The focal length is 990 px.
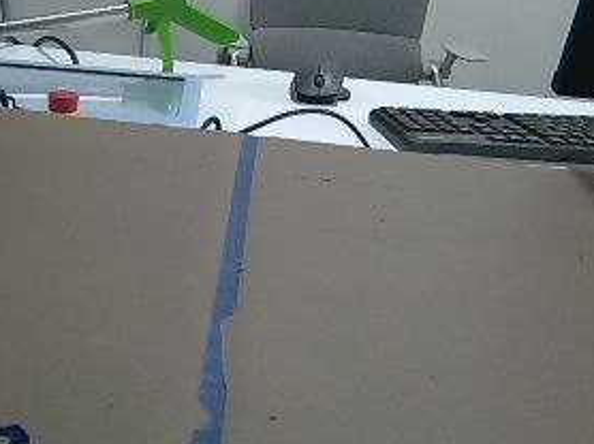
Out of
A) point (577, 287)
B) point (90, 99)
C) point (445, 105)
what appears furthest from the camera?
point (445, 105)

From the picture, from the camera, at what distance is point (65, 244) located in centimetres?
45.3

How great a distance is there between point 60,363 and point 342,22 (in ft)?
6.901

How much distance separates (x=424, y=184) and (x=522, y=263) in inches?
4.47

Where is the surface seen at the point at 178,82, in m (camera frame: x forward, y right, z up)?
(1.075, -0.130, 0.154)

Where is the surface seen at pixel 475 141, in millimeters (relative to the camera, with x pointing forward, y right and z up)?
(1044, 181, 82)

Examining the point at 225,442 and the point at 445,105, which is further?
the point at 445,105

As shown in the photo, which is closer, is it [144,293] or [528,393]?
[528,393]

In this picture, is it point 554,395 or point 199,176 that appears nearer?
point 554,395

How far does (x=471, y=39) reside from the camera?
2586 millimetres

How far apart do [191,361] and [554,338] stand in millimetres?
159

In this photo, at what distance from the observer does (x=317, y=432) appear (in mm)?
337

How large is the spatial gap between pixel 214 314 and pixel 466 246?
0.541 ft

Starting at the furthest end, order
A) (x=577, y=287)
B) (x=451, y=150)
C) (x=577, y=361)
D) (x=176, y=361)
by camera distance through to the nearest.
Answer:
(x=451, y=150)
(x=577, y=287)
(x=577, y=361)
(x=176, y=361)

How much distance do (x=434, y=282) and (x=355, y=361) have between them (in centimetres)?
9.5

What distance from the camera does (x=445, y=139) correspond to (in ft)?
3.408

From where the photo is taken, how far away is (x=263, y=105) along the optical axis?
1.158 m

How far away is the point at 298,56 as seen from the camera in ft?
7.589

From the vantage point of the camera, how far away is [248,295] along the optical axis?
16.89 inches

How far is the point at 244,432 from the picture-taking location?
33.0 cm

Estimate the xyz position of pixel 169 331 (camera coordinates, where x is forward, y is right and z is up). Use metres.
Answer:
(0.387, -0.050, -0.043)

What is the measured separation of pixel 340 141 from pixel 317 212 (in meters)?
0.519

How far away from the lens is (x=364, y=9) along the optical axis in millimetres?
2377
